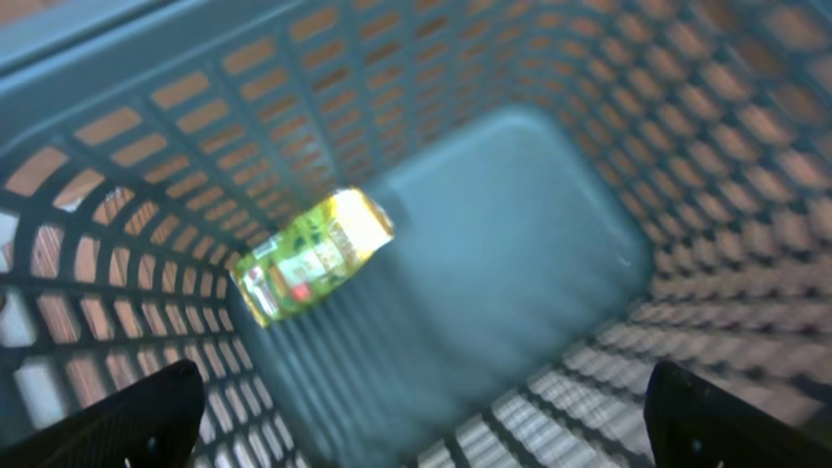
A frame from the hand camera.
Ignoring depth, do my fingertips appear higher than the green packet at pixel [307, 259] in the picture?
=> No.
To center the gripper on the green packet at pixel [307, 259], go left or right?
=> I'd say left.
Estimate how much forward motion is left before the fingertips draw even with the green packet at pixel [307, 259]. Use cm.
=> 23.9 cm along the approach axis.
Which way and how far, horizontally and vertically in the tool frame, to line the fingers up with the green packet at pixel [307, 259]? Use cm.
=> It's 9.2 cm to the left and 10.2 cm down in the gripper's frame.
